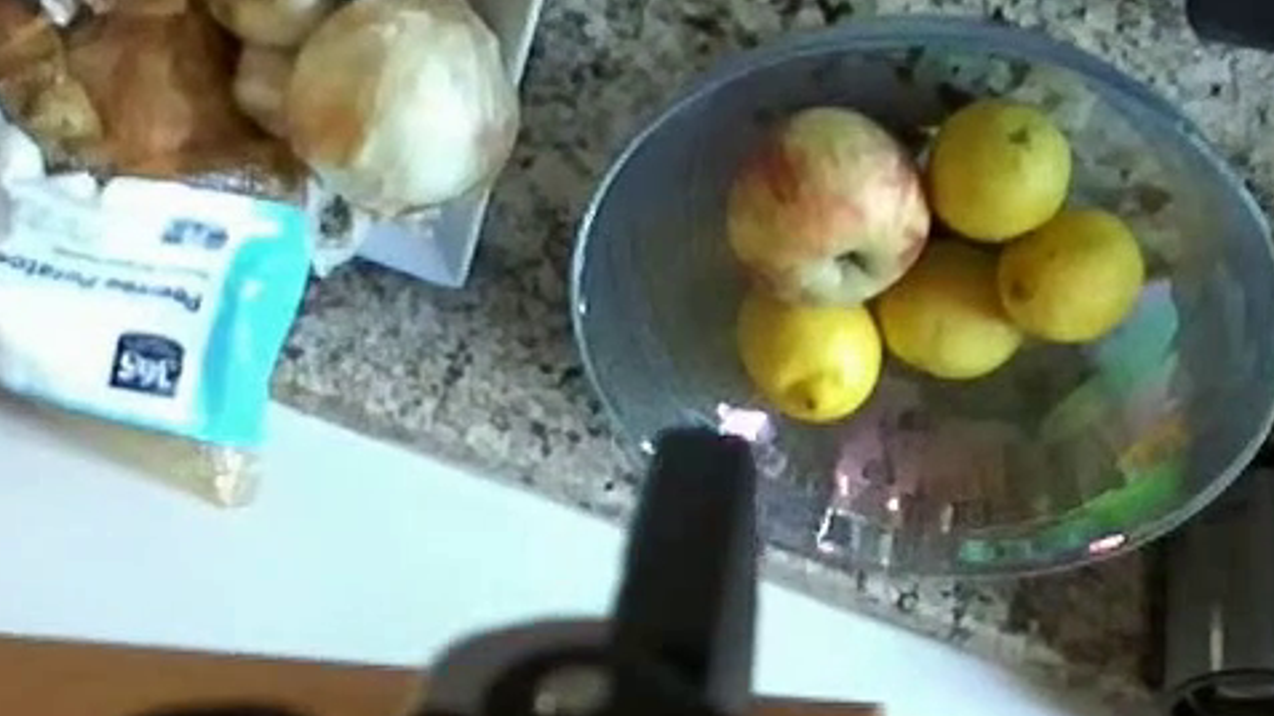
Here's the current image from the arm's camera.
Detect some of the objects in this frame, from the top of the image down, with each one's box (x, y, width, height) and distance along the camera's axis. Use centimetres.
- yellow lemon: [927, 99, 144, 144], 80.1 cm
- red apple: [726, 107, 203, 198], 79.4 cm
- yellow lemon: [996, 206, 147, 136], 83.0 cm
- yellow lemon: [873, 238, 150, 141], 85.4 cm
- yellow lemon: [737, 294, 144, 128], 85.0 cm

